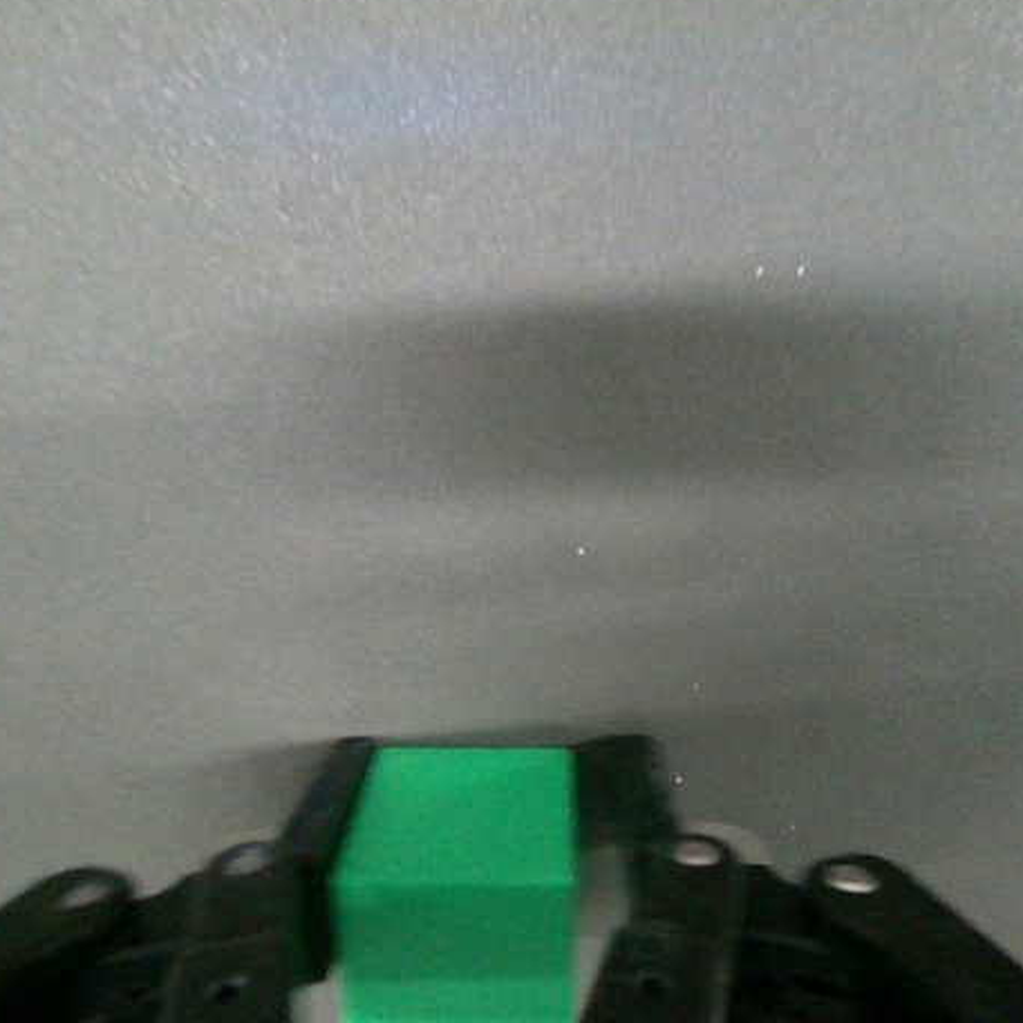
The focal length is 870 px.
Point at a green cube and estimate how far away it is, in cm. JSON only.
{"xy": [451, 883], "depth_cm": 11.8}
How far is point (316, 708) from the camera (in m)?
0.146
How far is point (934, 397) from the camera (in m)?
0.134
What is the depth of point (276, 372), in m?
0.132
